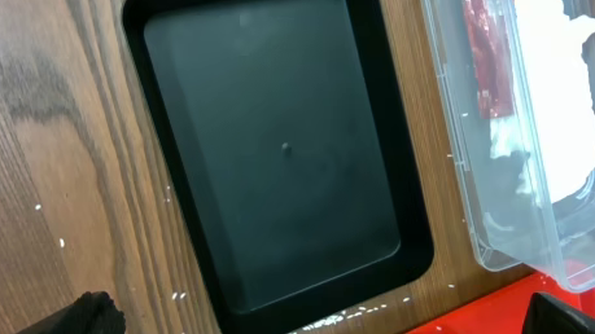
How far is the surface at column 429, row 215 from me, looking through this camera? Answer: About 39.7 cm.
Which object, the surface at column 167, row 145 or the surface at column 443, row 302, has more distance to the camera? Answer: The surface at column 443, row 302.
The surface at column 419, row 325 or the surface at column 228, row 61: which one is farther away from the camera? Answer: The surface at column 419, row 325.
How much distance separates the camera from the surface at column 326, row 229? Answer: About 37.1 cm.
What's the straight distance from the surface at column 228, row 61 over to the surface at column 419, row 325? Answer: About 30.2 cm.
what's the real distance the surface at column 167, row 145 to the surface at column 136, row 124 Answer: About 2.7 cm.
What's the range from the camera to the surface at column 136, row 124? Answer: About 32.6 cm.
